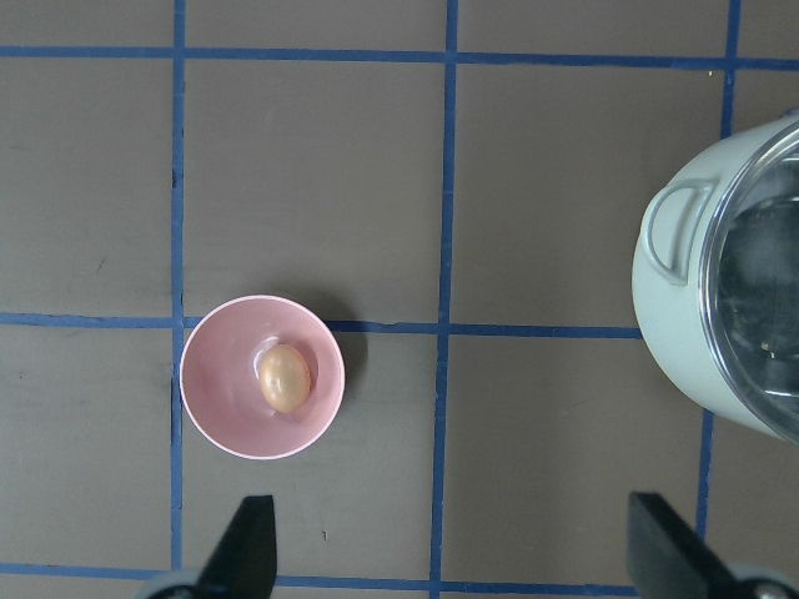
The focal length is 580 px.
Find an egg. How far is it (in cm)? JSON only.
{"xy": [285, 376], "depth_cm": 50.4}
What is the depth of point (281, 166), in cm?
51.2
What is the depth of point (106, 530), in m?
0.53
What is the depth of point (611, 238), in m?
0.51
